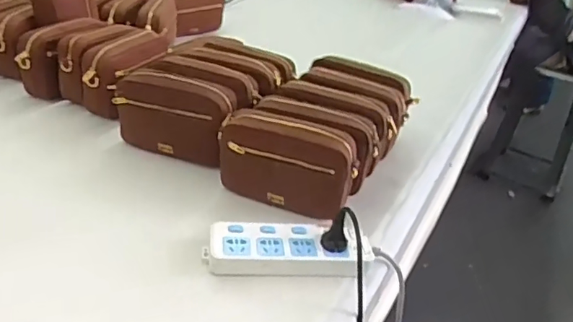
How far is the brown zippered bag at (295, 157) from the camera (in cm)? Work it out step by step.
Edges: (218, 144), (352, 181)
Actual size ≈ 20.1 cm
Size in the image = √((352 - 218)² + (181 - 144)²) = 139 px
Focal length ≈ 530 px
Depth = focal length · actual size / size in the image = 530 · 20.1 / 139 = 76.6 cm
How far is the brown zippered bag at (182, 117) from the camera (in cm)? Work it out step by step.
Edges: (117, 82), (231, 112)
Actual size ≈ 18.9 cm
Size in the image = √((231 - 117)² + (112 - 82)²) = 118 px
Depth = focal length · actual size / size in the image = 530 · 18.9 / 118 = 84.9 cm
